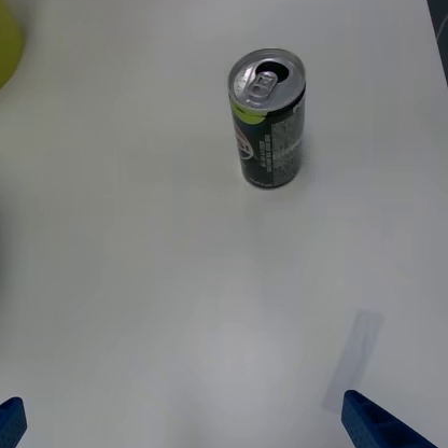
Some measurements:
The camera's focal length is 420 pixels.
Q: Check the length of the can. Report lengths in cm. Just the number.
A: 11
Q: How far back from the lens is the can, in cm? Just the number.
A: 28
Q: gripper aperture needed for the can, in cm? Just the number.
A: 5
